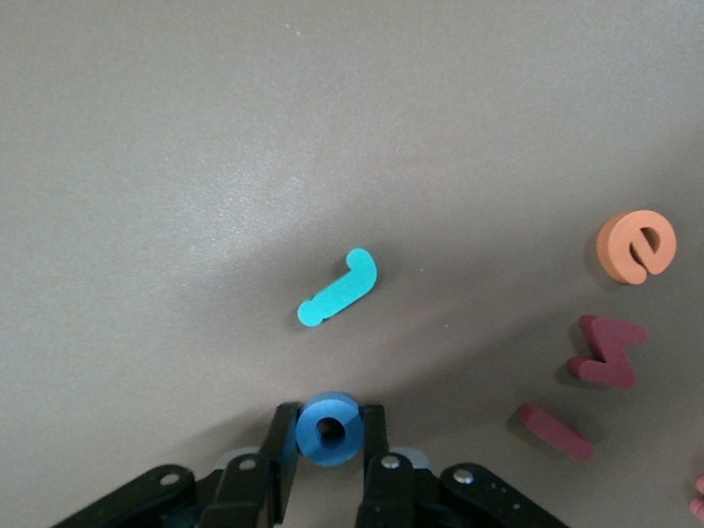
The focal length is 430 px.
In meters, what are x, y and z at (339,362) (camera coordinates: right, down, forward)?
(-0.006, 0.035, 0.158)

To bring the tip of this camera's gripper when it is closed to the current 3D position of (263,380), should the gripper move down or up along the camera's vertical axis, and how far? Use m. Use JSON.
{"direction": "up", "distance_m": 0.021}

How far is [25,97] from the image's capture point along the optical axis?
0.483 ft

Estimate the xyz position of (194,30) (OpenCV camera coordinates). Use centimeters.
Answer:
(-5.7, -8.4, 14.9)

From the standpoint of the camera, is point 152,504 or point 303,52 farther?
point 303,52

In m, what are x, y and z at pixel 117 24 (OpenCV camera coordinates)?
(-0.083, -0.085, 0.147)

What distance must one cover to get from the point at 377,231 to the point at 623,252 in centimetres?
9.0

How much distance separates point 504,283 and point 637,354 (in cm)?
6.1

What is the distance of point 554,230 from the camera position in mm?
159

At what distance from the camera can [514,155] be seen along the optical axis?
0.514ft

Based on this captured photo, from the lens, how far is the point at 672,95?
0.519 ft

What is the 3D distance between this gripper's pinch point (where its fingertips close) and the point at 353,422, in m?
0.016

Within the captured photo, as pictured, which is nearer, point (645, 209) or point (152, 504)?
point (152, 504)

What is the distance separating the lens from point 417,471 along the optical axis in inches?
4.88

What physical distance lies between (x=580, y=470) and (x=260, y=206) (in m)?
0.160

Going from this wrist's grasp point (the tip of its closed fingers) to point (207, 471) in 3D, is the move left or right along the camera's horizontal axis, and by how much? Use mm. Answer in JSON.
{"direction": "left", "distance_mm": 45}

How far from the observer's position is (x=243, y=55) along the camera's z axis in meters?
0.150

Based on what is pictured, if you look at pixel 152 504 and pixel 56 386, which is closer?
pixel 152 504

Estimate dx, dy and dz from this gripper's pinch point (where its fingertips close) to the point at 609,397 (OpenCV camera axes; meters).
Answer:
(0.109, -0.012, 0.000)

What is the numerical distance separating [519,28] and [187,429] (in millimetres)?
191

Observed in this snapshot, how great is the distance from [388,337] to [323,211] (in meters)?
0.052

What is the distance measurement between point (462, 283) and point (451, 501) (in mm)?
77

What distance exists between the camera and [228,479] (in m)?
0.110

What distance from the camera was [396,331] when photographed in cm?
15.9

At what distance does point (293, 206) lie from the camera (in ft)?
0.505
